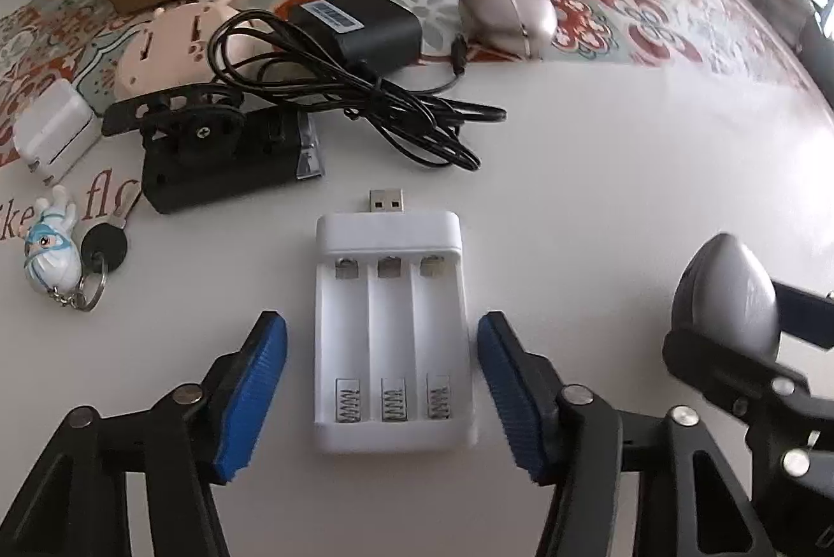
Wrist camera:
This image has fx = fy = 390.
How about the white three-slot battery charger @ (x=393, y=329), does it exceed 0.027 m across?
yes
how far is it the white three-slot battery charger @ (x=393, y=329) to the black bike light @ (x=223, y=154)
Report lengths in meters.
roughly 0.082 m
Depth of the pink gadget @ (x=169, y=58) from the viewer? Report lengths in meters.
Roughly 0.139 m.
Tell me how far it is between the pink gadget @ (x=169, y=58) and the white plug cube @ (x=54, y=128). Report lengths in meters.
Roughly 0.070 m in a straight line.
